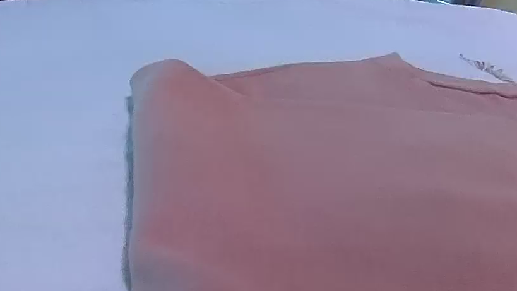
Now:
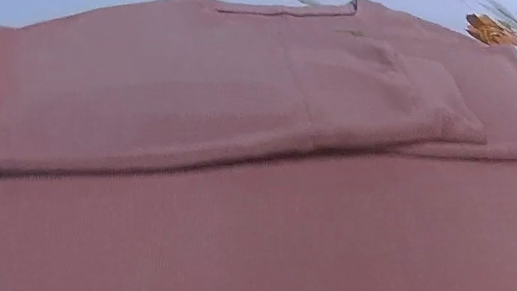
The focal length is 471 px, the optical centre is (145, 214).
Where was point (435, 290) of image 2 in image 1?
out of view
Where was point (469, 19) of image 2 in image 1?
out of view
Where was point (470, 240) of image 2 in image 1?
out of view
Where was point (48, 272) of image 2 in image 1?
out of view
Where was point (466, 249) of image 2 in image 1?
out of view
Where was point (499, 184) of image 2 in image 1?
out of view
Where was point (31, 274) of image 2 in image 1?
out of view
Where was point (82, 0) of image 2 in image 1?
[250, 49]
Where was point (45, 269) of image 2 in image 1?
out of view
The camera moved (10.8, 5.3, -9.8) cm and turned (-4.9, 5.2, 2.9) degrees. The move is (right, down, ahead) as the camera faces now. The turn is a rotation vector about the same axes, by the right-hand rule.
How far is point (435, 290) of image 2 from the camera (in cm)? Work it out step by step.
In image 1: out of view, so can't triangulate
Depth by eye ≈ 21.3 cm
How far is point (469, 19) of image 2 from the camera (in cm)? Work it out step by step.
In image 1: out of view, so can't triangulate
Depth by eye ≈ 43.7 cm
